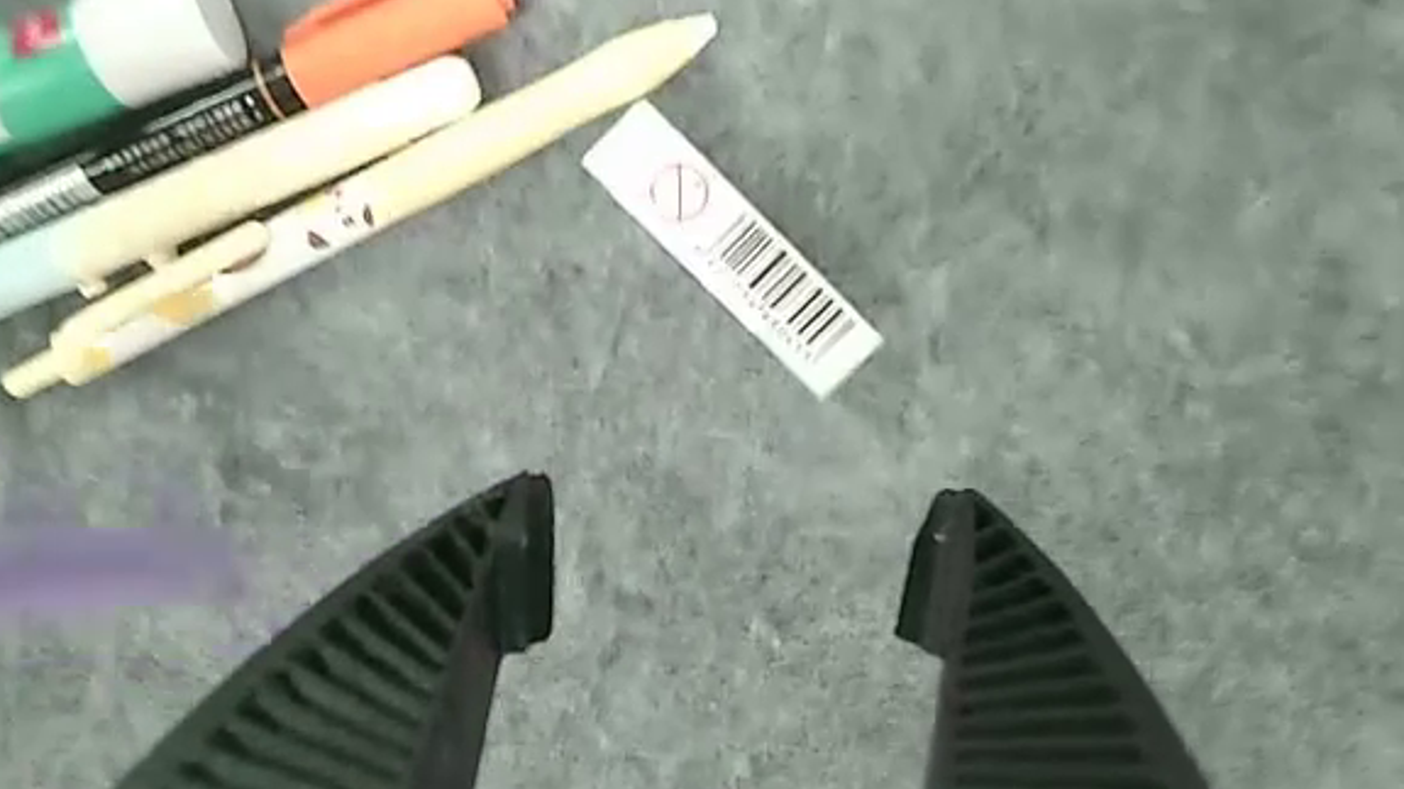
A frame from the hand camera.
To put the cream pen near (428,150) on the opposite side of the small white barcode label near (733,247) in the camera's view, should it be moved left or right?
right
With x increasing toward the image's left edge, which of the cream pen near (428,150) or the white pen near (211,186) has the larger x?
the white pen
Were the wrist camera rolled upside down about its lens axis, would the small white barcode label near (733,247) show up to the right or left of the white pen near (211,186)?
left
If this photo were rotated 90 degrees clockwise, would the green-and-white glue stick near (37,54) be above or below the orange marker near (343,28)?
above
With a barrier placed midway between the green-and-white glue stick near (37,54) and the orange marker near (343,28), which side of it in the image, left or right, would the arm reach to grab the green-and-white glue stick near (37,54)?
left
